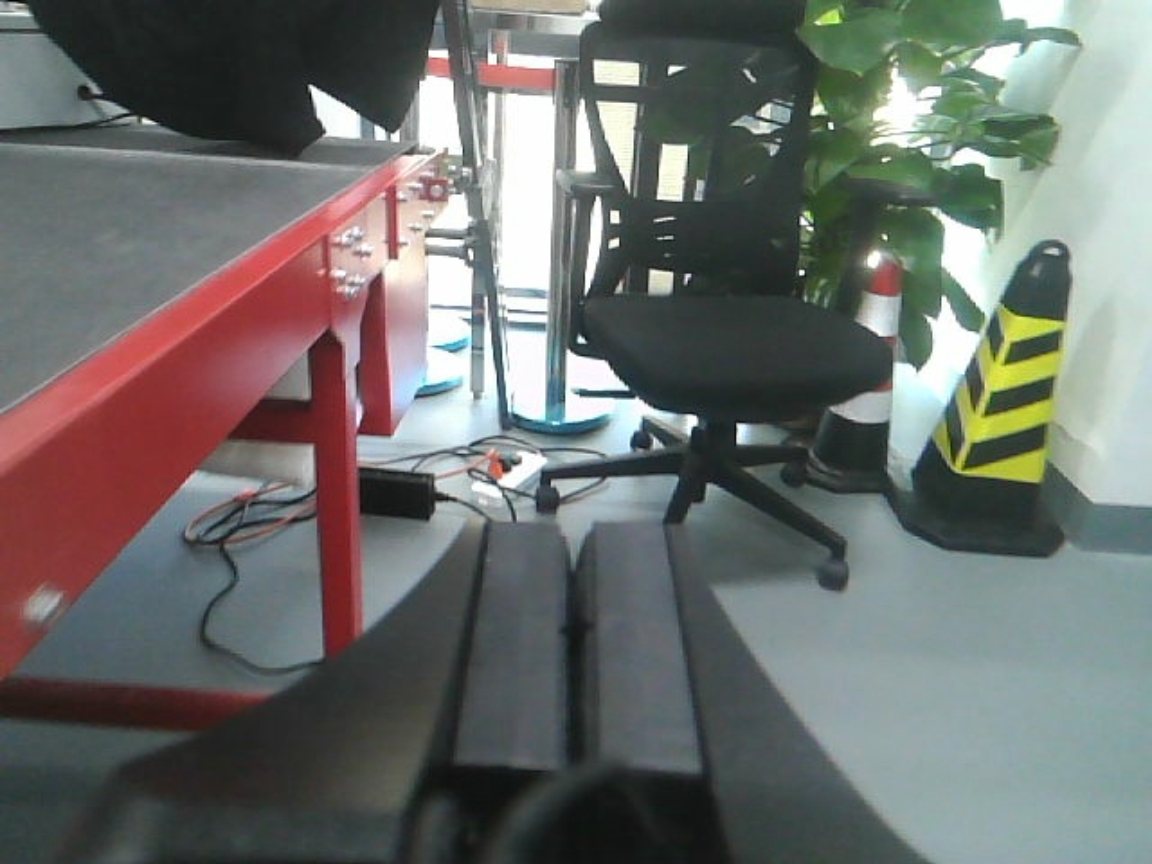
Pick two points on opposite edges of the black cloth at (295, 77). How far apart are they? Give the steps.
Real size ≈ 41.6 cm
Edges: (90, 77), (420, 77)
Size in pixels = 420 - 90 = 330 px
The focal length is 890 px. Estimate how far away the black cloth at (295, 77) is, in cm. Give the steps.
Distance = focal length · real size / size in pixels = 890 · 41.6 / 330 = 112.2 cm
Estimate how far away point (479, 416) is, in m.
2.303
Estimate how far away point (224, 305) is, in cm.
62.2
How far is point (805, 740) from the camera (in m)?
0.079
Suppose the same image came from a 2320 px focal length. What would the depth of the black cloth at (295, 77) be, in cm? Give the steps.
Distance = focal length · real size / size in pixels = 2320 · 41.6 / 330 = 292.5 cm
